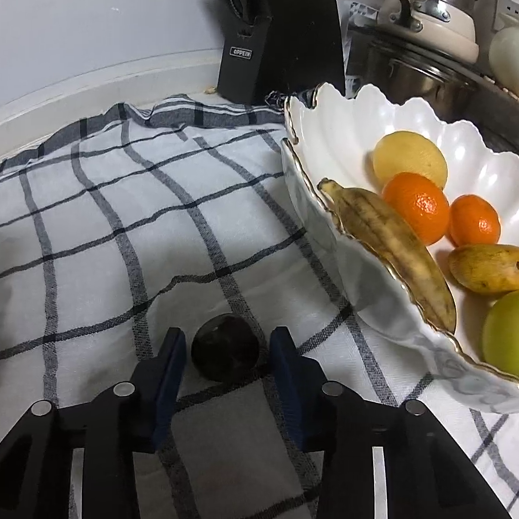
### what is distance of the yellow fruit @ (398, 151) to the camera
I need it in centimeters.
About 16 centimeters.

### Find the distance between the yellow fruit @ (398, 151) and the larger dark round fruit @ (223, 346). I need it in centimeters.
About 17 centimeters.

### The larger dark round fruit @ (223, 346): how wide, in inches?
About 1 inch.

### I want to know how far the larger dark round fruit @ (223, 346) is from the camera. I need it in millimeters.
About 110 millimeters.

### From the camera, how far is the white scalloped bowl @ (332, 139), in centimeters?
About 19 centimeters.

